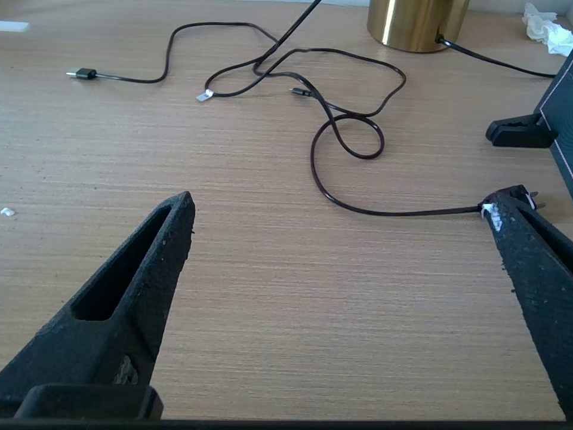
### camera to pixel (0, 224) distance pls
33.4 centimetres.

### Let me know the depth of pixel (488, 264).
30.4 centimetres.

### Give the depth of pixel (436, 121) relative to the camera.
40.1 centimetres.

### I need to know which is nearer the camera, pixel (36, 195) or pixel (430, 282).
Pixel (430, 282).

### What is the distance between the camera and pixel (322, 327)?
27.7 centimetres.

### Estimate how far from the lens pixel (29, 251) is.
31.8 centimetres.

### What is the distance between pixel (436, 121) and pixel (0, 224), measured point to point?
41.3 centimetres.

